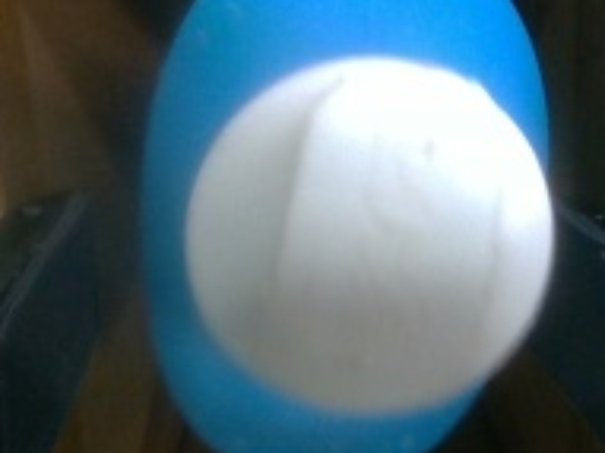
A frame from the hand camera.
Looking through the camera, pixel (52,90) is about 12.1 cm away.
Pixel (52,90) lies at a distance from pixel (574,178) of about 8.9 cm.
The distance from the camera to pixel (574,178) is 10.7 cm.
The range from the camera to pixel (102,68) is 15.1 cm.
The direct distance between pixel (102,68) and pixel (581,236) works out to 10.9 cm.
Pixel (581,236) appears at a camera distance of 8.3 cm.
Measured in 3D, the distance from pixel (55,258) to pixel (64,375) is 1.4 cm.
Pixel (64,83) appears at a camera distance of 12.8 cm.
